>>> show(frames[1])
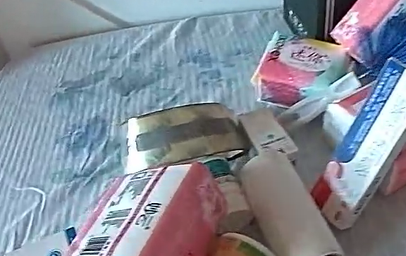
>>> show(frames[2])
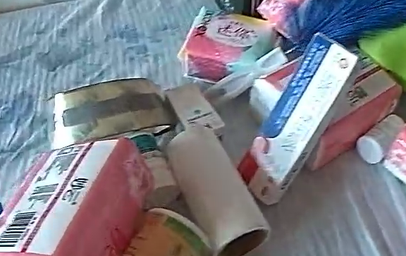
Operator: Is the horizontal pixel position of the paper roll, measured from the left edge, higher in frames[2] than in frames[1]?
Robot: no
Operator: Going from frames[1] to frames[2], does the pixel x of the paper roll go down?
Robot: yes
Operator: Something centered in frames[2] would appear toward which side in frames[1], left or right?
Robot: right
